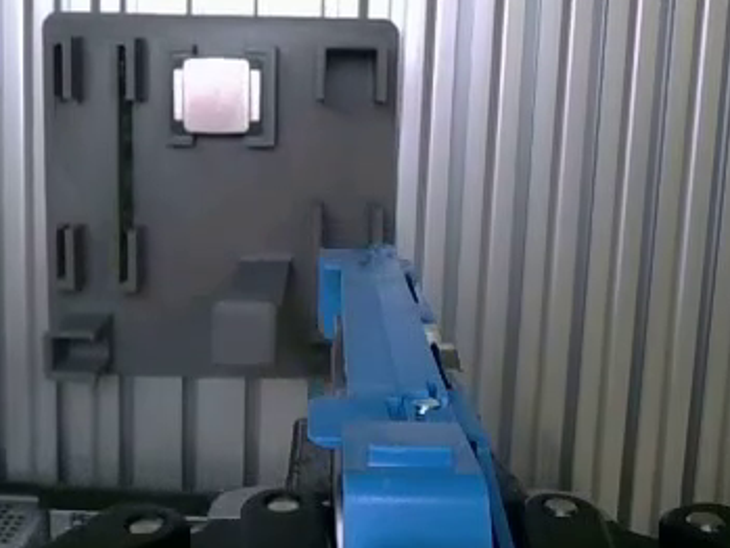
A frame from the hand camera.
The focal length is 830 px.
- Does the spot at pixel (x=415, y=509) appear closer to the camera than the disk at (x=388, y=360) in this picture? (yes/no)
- yes
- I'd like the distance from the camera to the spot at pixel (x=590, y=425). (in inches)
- 20.9 inches
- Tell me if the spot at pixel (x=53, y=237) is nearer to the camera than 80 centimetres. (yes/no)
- yes
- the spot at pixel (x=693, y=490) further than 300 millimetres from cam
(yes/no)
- yes
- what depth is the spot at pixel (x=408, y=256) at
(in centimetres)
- 50.5 centimetres
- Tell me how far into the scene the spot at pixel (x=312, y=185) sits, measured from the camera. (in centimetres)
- 48.6 centimetres
